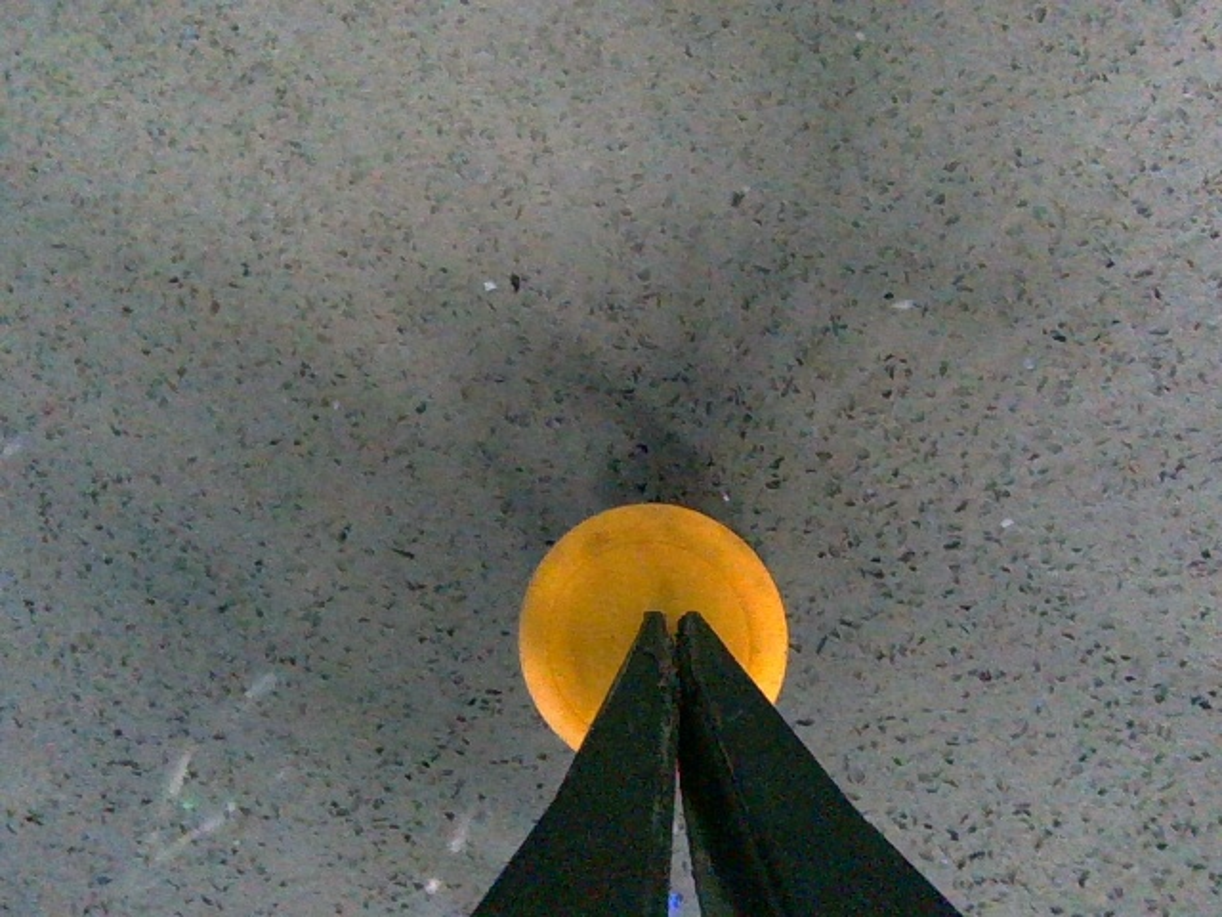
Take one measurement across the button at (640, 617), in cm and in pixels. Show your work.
True size ~ 3.6 cm
Endpoints: (517, 647), (776, 585)
Apparent size = sqrt((776 - 517)**2 + (647 - 585)**2) = 266 px
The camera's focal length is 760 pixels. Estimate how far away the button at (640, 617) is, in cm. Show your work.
Distance = focal length * true size / apparent size = 760 * 3.6 / 266 = 10.3 cm
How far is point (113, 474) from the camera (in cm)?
18.0
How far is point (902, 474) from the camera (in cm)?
16.1
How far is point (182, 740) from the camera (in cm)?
17.4
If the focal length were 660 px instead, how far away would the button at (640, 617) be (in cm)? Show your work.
Distance = focal length * true size / apparent size = 660 * 3.6 / 266 = 8.9 cm
